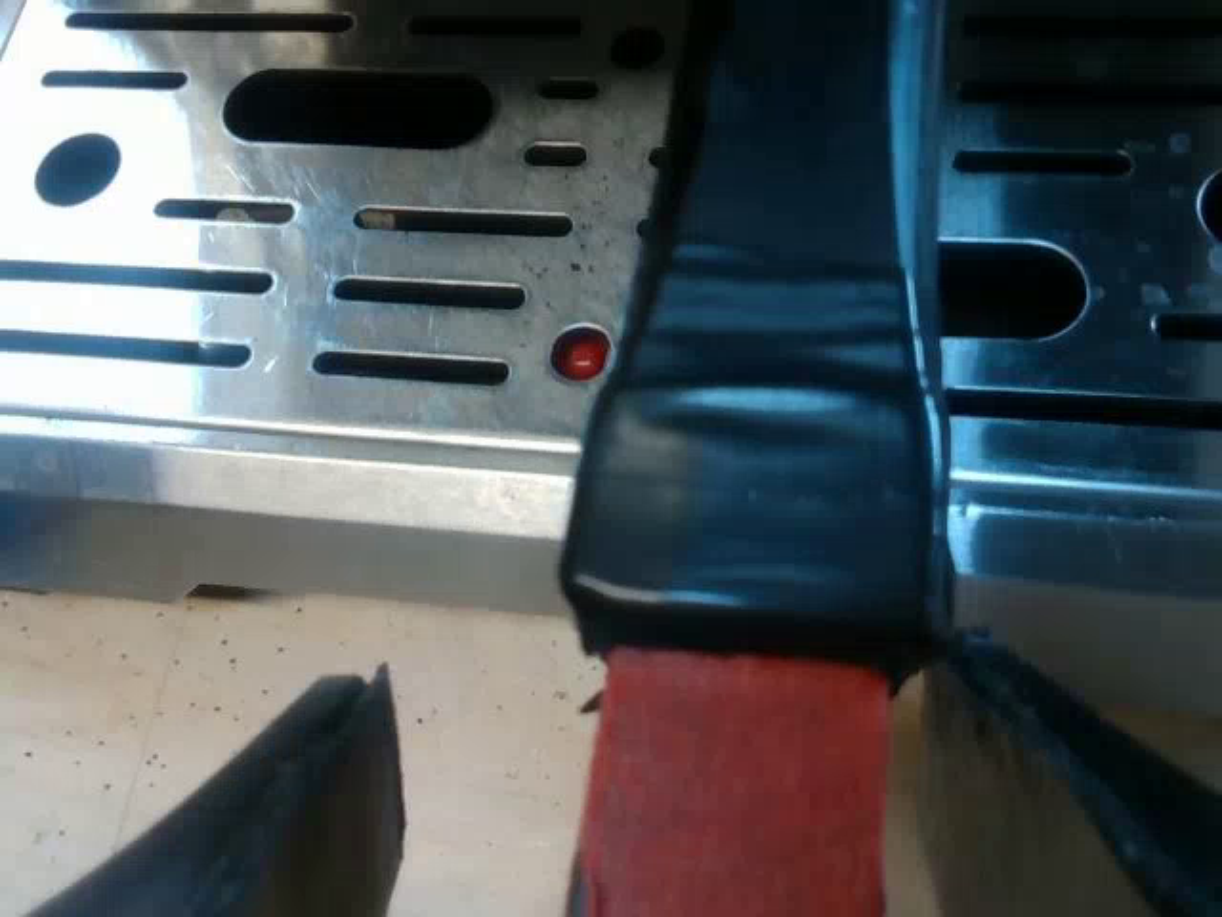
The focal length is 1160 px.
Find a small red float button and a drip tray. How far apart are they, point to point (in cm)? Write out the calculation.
Small red float button: at (579, 354), depth ≈ 21.0 cm
Drip tray: at (287, 230), depth ≈ 23.1 cm
Offset across the image ≈ 6.4 cm
Depth offset = 23.1 − 21.0 = 2.1 cm
Straight-line distance = √(offset across the image² + depth offset²) = √(6.4² + 2.1²) = 6.7 cm
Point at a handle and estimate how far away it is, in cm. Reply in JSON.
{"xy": [774, 383], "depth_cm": 8.6}
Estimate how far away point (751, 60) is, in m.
0.100
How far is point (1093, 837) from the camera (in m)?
0.082
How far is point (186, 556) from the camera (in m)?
0.231
